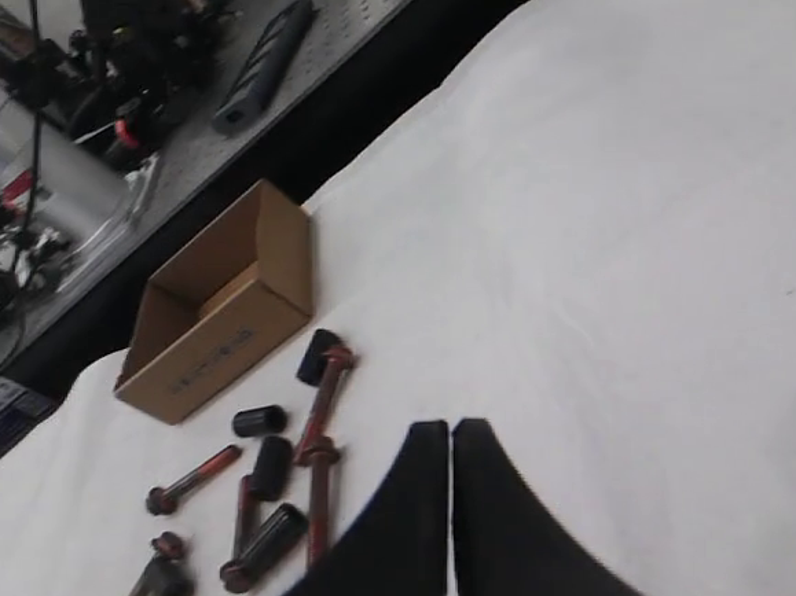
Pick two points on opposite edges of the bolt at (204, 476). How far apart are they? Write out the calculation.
True span ~ 6.9 cm
Edges: (147, 509), (238, 458)
Span in the image = sqrt((238 - 147)**2 + (509 - 458)**2) = 104 px
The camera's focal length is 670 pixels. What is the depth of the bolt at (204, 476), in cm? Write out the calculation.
Depth = focal length * true span / span in the image = 670 * 6.9 / 104 = 44.5 cm
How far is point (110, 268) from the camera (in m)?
0.71
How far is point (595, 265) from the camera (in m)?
0.34
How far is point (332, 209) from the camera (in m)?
0.58
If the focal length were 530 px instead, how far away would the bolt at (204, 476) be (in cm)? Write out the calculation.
Depth = focal length * true span / span in the image = 530 * 6.9 / 104 = 35.2 cm
